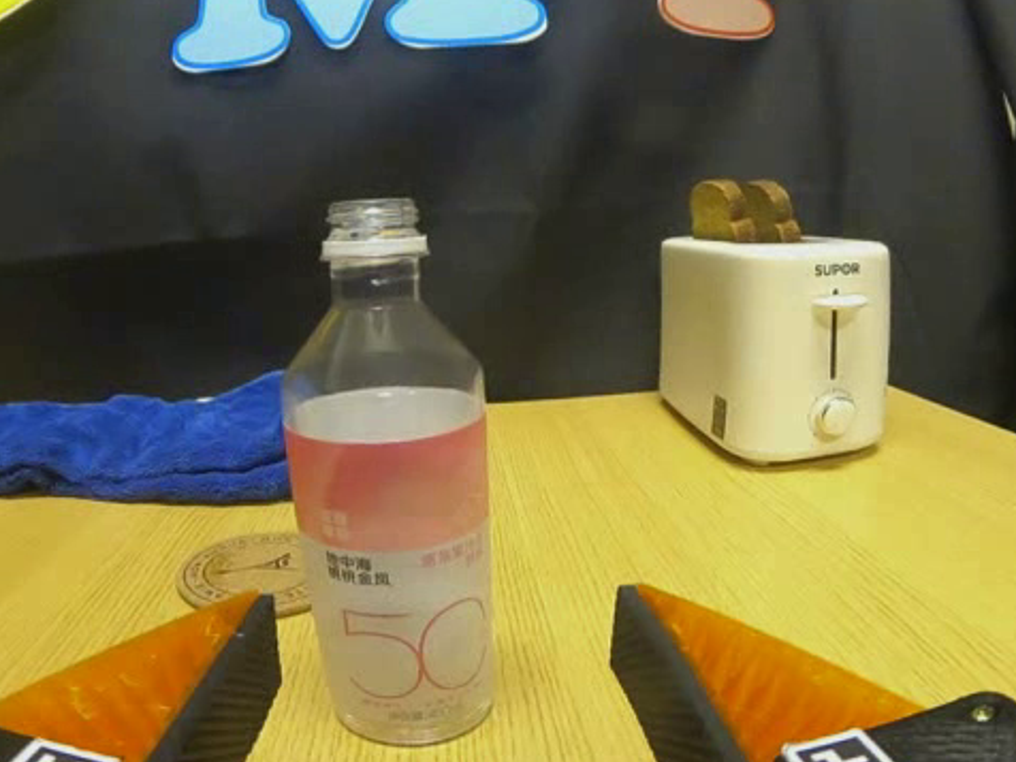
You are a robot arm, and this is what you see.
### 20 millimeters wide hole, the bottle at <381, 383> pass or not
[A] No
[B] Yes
A

